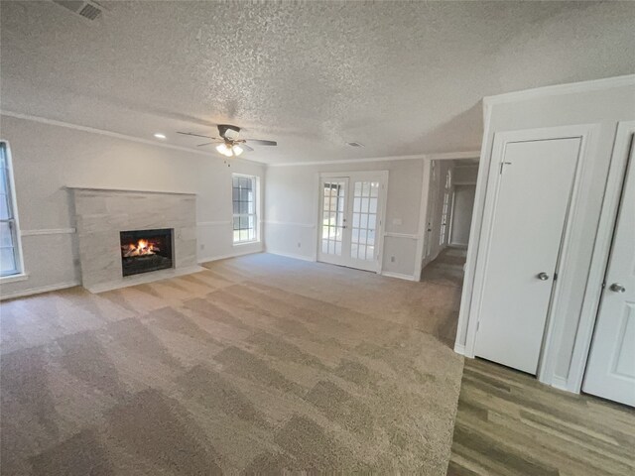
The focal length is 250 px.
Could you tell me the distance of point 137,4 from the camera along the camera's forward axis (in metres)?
1.33

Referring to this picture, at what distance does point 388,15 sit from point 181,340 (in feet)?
10.4

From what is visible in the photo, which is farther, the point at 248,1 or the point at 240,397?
the point at 240,397

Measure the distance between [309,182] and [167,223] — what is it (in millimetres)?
3258

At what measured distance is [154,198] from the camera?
462 centimetres

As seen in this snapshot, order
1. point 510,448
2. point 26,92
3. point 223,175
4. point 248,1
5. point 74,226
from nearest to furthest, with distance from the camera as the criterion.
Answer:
point 248,1
point 510,448
point 26,92
point 74,226
point 223,175

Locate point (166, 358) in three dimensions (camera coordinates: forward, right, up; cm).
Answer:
(231, -142, -113)

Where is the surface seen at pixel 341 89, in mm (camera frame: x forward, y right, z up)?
(2172, 213, 1303)

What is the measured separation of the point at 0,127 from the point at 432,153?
255 inches

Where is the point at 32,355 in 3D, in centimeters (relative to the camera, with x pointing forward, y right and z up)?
(228, -263, -108)

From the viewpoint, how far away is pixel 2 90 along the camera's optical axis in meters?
2.51

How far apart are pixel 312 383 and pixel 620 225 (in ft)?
8.90

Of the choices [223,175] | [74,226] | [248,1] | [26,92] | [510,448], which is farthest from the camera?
[223,175]

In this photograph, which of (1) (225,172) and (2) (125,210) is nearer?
(2) (125,210)

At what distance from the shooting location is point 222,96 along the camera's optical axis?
242 cm

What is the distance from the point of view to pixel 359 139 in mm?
3822

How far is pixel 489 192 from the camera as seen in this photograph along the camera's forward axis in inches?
91.9

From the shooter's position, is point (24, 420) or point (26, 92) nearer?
point (24, 420)

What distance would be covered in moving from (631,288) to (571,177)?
37.7 inches

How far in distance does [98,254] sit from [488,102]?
5.62m

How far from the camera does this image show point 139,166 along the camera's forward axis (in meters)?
4.55

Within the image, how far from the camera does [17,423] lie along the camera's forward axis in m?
1.61

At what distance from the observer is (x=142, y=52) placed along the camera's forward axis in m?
1.76
